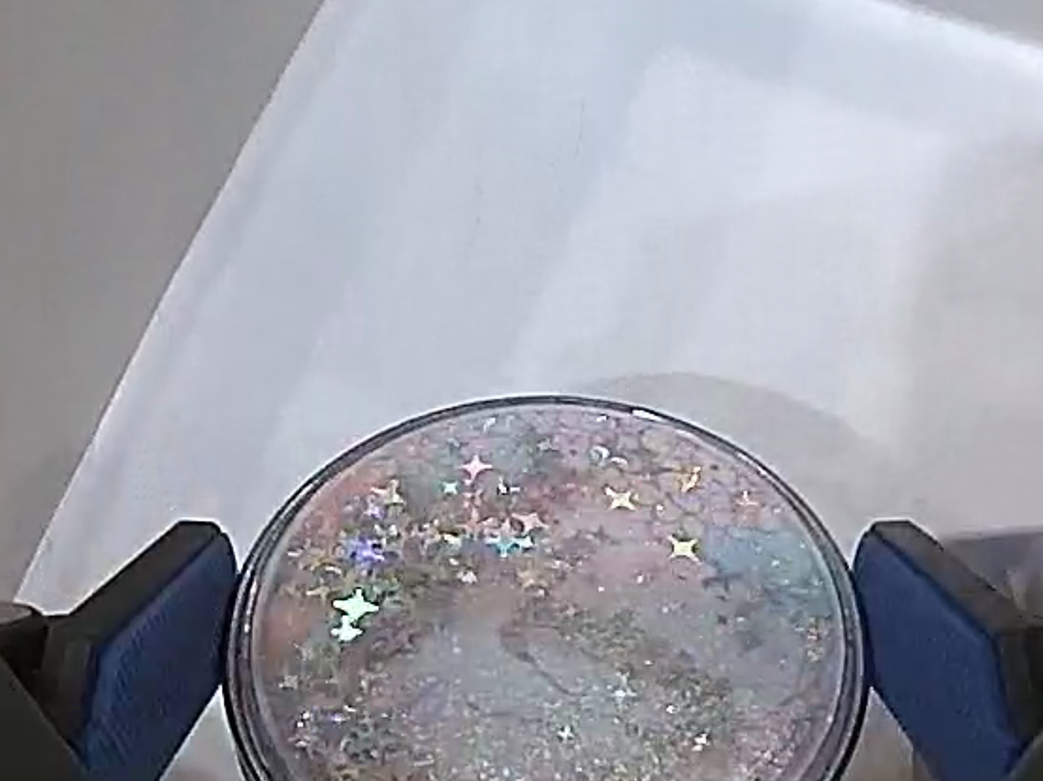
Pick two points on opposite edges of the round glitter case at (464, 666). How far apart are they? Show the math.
True size ≈ 5.8 cm
Endpoints: (224, 666), (863, 666)
Apparent size = 863 - 224 = 639 px
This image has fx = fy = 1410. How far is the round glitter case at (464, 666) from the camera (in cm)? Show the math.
Distance from the camera = focal length * true size / apparent size = 1410 * 5.8 / 639 = 12.8 cm
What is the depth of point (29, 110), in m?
0.18
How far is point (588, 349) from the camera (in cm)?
21.3
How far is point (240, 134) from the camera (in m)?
0.24
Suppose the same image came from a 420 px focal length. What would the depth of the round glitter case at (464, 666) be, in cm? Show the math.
Distance from the camera = focal length * true size / apparent size = 420 * 5.8 / 639 = 3.8 cm
